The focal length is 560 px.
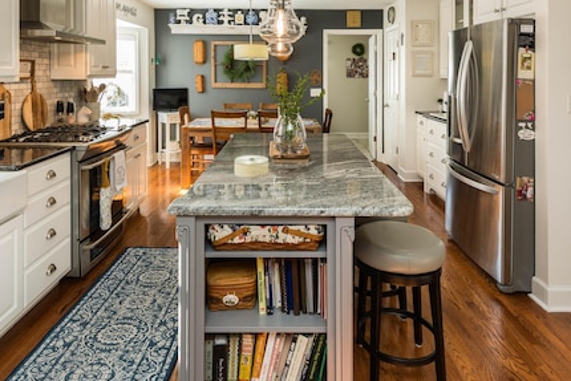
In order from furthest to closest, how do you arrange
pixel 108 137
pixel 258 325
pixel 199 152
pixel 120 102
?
pixel 120 102
pixel 199 152
pixel 108 137
pixel 258 325

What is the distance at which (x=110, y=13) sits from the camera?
5.39 m

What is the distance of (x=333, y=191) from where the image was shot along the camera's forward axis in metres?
2.16

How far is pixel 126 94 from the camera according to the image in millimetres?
8006

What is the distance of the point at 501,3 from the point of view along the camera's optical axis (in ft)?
13.5

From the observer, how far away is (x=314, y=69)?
27.8 feet

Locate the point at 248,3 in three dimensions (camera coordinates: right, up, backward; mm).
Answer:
(-508, 2593, -7705)

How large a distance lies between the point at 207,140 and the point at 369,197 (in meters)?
5.16

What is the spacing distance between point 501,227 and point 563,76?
97cm

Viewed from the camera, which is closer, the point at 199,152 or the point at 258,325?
the point at 258,325

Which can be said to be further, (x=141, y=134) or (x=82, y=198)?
(x=141, y=134)

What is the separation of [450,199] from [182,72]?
5.25 meters

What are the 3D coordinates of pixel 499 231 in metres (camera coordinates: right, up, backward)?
(1.36, -0.26, -3.59)

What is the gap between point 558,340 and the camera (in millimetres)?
2924

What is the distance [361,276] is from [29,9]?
2913 mm

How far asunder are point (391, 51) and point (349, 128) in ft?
10.7

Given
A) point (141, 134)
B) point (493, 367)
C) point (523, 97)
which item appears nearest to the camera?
point (493, 367)

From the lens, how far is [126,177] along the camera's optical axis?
4803 mm

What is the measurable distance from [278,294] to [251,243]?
9.7 inches

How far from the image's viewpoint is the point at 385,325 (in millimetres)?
3096

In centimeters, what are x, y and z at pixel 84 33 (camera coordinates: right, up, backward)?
(-173, 135, -475)

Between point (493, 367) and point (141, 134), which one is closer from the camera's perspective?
point (493, 367)

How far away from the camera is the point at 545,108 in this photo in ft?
11.0
